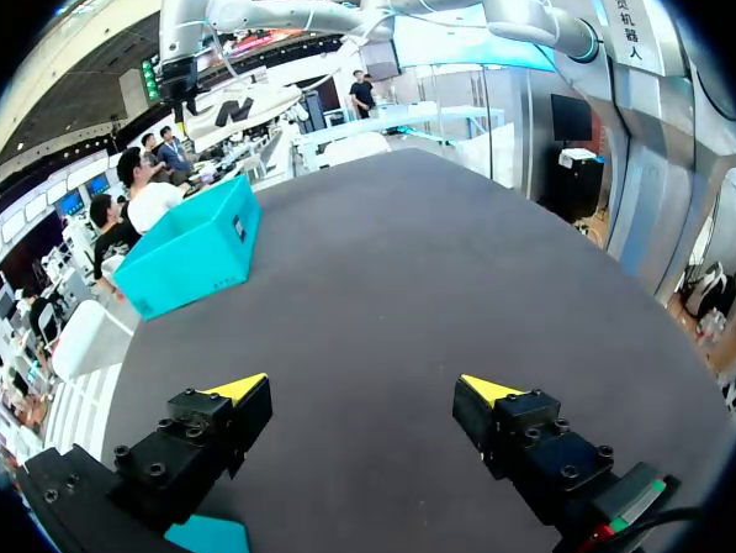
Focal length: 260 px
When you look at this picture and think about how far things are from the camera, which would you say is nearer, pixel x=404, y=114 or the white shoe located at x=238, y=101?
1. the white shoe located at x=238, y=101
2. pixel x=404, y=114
1.
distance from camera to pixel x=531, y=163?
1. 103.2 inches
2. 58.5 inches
2.
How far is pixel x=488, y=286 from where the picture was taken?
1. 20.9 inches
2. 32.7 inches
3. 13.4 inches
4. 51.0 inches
3.
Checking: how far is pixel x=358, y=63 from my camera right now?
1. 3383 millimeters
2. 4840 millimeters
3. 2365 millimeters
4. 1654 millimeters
2.
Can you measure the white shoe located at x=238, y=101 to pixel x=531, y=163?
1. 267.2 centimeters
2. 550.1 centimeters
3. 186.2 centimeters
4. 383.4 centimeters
3.
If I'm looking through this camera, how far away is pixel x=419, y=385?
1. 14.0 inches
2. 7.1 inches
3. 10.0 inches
3.
